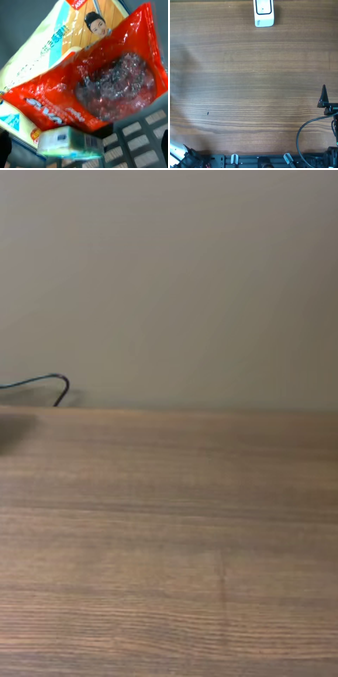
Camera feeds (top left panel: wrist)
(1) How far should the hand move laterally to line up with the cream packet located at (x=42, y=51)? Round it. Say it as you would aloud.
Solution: left two inches
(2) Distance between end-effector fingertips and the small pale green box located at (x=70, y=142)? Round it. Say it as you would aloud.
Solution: three inches
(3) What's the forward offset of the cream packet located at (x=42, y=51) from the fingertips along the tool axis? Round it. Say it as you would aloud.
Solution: three inches
